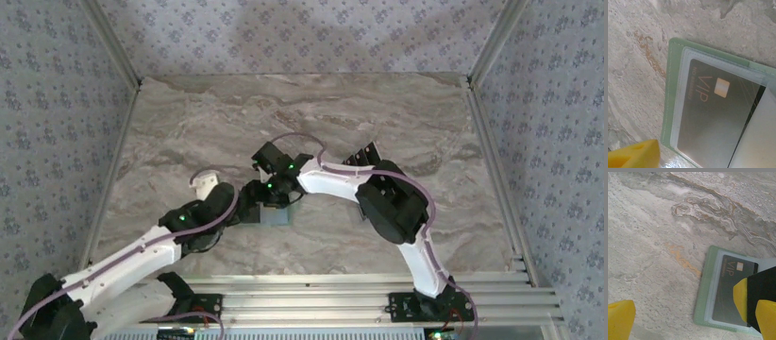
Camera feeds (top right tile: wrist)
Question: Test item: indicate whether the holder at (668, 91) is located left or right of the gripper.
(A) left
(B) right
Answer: A

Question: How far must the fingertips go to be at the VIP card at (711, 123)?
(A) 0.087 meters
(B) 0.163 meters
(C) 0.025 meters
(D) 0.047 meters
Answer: C

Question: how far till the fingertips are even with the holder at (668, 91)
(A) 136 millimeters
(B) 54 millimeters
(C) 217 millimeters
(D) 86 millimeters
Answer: B

